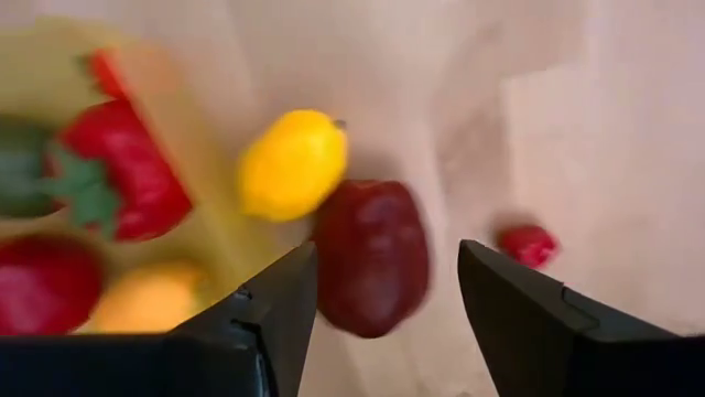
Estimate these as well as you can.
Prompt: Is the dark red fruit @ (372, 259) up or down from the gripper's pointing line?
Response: Move the gripper down.

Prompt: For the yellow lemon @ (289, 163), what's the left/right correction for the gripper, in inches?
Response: 1.7 inches left, approximately.

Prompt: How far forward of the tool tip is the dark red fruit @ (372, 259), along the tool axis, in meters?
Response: 0.067 meters along the approach axis.

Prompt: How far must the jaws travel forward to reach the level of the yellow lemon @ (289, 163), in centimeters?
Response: The yellow lemon @ (289, 163) is 8.2 centimeters ahead.

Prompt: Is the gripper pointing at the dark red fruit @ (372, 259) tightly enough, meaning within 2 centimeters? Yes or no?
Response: no

